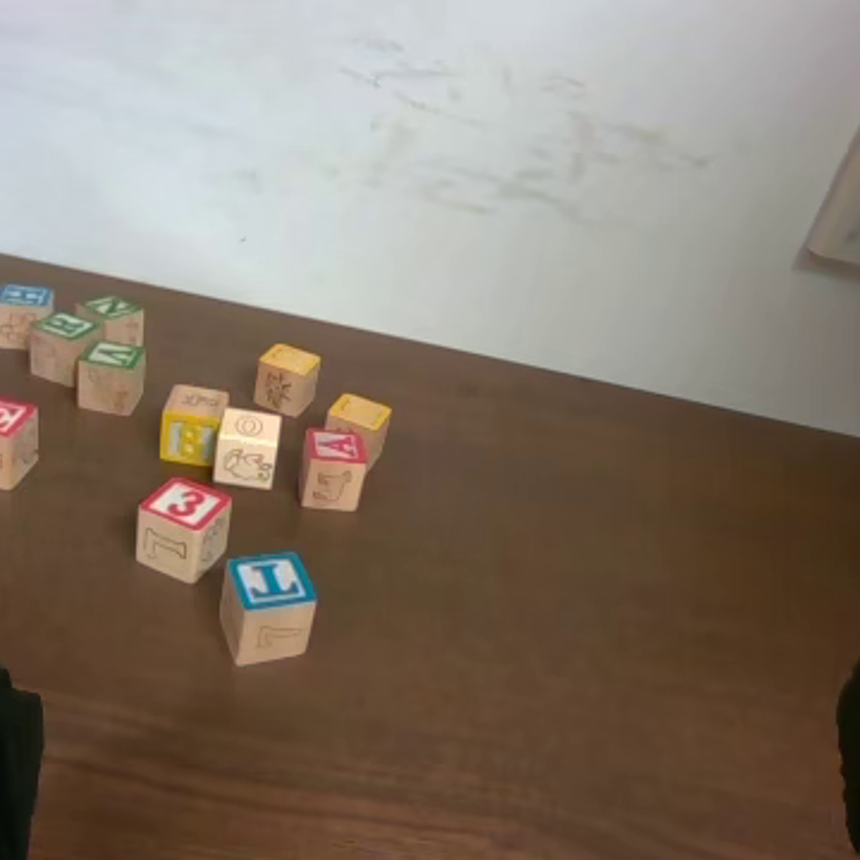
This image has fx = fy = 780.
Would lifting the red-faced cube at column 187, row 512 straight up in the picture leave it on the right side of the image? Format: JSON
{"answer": "no"}
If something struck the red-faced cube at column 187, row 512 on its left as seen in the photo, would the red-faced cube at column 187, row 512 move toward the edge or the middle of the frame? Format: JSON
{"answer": "the middle"}
